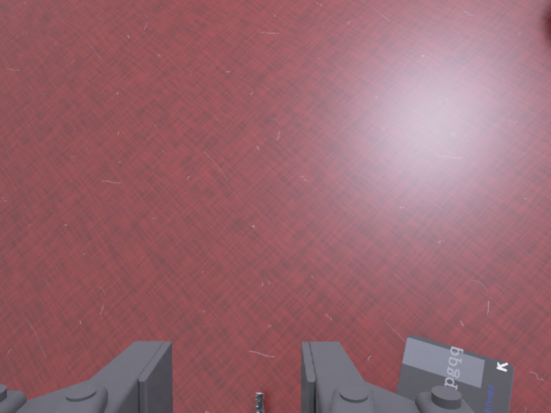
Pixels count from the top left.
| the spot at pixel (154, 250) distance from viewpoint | 26.9 cm |
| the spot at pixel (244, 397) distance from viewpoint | 22.7 cm |
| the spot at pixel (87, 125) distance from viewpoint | 31.8 cm |
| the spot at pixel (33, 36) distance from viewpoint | 36.6 cm |
